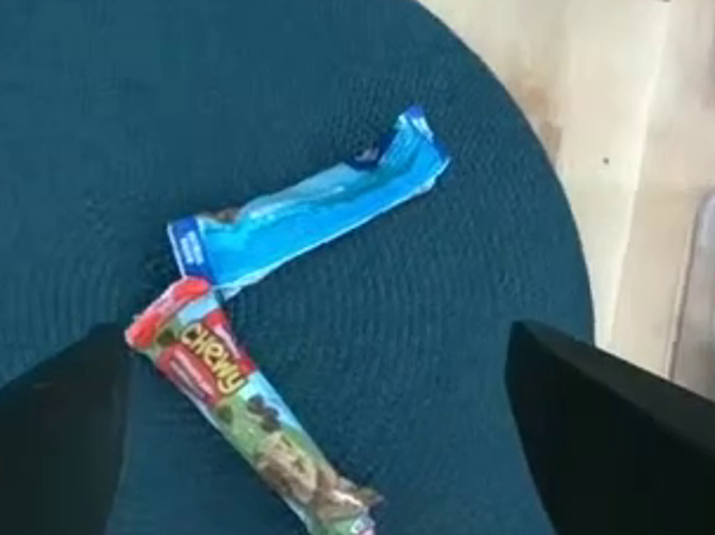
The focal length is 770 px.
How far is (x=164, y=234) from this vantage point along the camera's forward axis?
327 mm

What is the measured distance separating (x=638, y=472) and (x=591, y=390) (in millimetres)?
11

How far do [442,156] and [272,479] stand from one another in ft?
0.53

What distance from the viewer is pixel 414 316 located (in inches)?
13.80

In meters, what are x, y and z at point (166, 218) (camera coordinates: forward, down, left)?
(0.328, -0.022, 0.084)

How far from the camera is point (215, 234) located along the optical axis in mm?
314

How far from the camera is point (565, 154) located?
15.51 inches

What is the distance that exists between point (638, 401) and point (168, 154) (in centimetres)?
28.2

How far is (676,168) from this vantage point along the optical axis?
1.346 feet

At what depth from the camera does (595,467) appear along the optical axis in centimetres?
9.0

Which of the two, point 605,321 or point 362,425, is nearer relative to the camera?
point 362,425

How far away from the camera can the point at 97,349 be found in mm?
91

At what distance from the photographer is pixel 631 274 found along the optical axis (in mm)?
389

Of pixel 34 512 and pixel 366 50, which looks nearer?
pixel 34 512

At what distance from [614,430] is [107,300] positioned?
26.4 cm

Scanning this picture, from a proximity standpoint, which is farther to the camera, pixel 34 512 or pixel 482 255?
pixel 482 255

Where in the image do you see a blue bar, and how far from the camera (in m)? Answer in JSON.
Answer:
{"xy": [305, 215], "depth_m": 0.325}

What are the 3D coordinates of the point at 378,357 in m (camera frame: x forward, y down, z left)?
(0.342, 0.039, -0.008)

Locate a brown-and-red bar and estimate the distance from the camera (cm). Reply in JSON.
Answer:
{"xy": [256, 420], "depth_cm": 29.9}
